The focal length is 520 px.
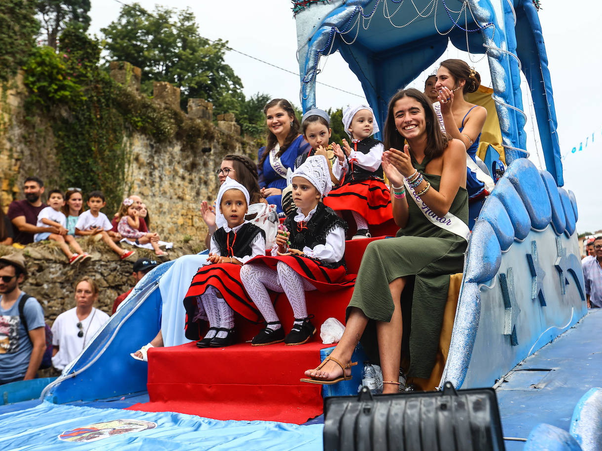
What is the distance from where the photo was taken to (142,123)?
15334mm

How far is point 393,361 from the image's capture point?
2.22 metres

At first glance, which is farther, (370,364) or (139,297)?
(139,297)

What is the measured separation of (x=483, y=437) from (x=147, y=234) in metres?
8.60

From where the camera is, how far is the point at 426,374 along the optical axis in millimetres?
2298

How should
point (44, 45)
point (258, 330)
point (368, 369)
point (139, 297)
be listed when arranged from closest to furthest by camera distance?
point (368, 369) < point (258, 330) < point (139, 297) < point (44, 45)

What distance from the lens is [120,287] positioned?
8.53m

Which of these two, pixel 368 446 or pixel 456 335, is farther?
pixel 456 335

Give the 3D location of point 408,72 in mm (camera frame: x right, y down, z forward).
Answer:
(1328, -1897, 6429)

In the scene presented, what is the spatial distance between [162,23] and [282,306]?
2860 cm

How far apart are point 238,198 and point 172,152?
13.8 m

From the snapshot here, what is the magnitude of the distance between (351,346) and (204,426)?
0.79m

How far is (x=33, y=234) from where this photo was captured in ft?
24.9

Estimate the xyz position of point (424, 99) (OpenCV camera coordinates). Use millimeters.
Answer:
(665, -677, 2796)

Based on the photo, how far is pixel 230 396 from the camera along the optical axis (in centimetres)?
279

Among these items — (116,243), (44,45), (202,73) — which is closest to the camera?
(116,243)

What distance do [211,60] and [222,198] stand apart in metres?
26.9

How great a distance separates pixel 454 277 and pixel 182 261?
2.23 meters

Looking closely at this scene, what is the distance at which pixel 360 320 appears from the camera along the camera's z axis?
2.24 meters

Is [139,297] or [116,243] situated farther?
[116,243]

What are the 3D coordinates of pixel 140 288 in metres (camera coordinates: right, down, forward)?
(-1.27, 0.50, 4.14)

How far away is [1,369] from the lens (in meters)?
4.14

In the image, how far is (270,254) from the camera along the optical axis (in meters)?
3.56
